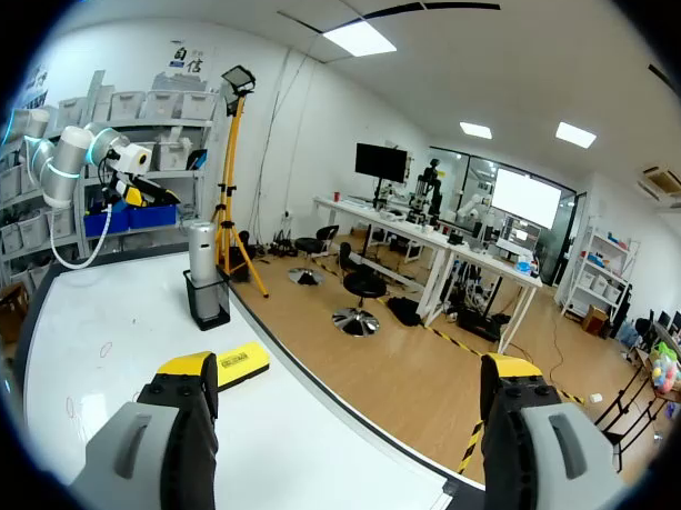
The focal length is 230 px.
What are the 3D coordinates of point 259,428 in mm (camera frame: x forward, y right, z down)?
(234, -110, 228)

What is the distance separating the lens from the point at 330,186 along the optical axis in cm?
344.0

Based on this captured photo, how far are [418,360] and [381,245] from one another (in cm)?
266.9

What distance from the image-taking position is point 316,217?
3282 millimetres

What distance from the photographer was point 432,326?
190.6 cm

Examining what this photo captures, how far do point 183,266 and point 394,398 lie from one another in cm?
123.8

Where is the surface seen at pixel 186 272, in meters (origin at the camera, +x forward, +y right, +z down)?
(0.375, -0.294, 0.033)

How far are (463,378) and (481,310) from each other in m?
1.161

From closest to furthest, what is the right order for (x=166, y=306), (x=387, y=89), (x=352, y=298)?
(x=166, y=306) < (x=352, y=298) < (x=387, y=89)

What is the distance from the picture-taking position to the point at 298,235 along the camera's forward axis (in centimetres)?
332.7

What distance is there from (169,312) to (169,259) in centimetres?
28.6

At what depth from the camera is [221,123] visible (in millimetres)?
1912

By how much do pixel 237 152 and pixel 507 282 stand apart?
460.1cm

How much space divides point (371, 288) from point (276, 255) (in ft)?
5.114

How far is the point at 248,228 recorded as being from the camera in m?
2.690

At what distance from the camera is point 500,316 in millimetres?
2175

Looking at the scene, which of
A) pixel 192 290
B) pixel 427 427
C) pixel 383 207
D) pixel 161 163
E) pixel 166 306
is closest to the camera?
pixel 192 290

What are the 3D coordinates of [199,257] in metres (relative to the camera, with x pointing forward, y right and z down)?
(0.355, -0.246, 0.004)

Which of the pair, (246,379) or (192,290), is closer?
(246,379)

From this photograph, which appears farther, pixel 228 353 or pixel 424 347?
pixel 424 347

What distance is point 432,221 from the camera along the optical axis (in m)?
2.945

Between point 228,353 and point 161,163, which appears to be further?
point 161,163

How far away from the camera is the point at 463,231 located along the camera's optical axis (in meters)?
2.713
